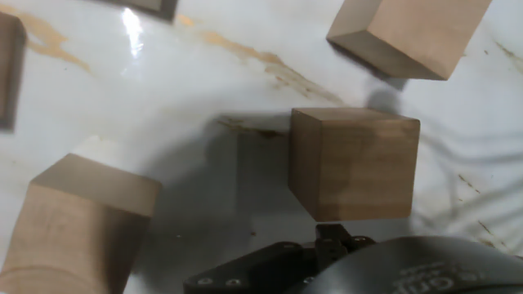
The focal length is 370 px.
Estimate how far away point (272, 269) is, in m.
0.125
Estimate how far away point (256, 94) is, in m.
0.246
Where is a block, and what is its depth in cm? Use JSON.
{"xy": [353, 148], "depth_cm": 20.6}
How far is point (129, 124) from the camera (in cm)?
23.2
